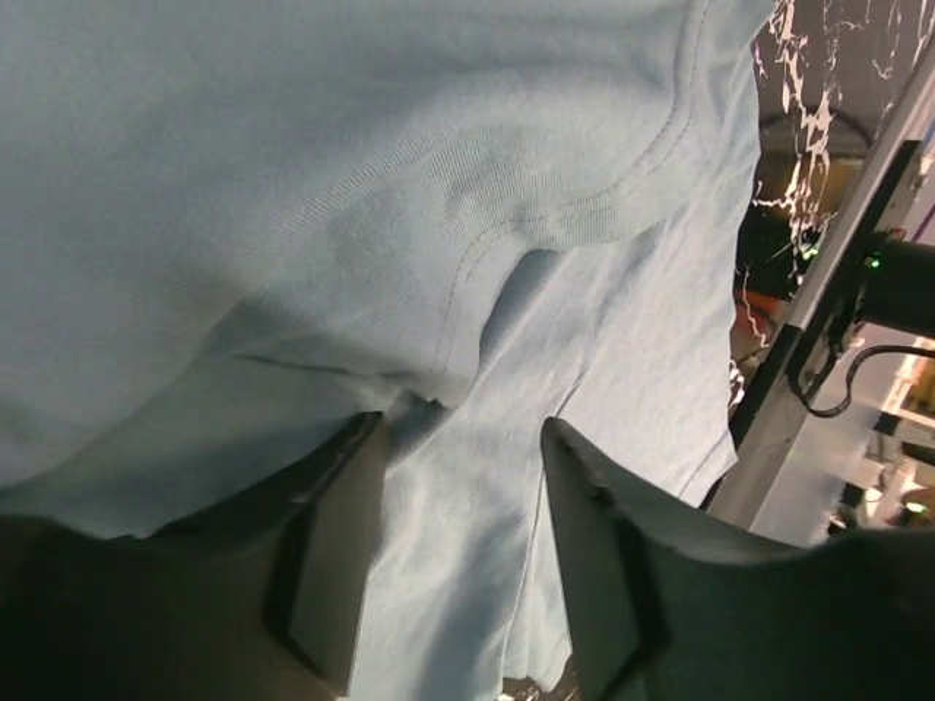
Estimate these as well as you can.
Input: How much does the wrist need to advance for the fingertips to be even with the cloth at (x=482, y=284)? Tell me briefly.
Output: The cloth: 3.1 cm.
Input: What lateral offset do the fingertips have to make up to be aligned with the cloth? Tell me briefly.
Output: For the cloth: 0.5 cm to the right.
